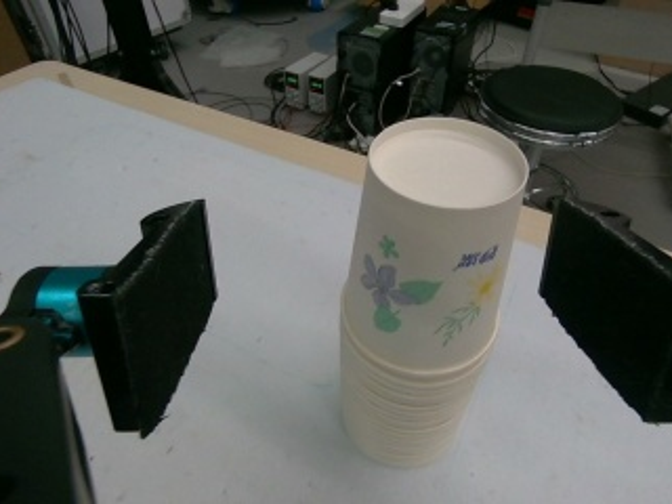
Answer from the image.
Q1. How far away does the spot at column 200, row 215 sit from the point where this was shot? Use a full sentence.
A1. The z-distance from the camera to the spot at column 200, row 215 is 10 centimetres.

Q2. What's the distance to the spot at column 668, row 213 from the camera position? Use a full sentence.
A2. The spot at column 668, row 213 lies at roughly 143 centimetres from the camera.

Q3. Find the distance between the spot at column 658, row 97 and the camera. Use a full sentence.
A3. The depth at the spot at column 658, row 97 is 184 centimetres.

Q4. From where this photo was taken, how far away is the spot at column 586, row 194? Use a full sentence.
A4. In camera coordinates, the spot at column 586, row 194 has a depth of 149 centimetres.

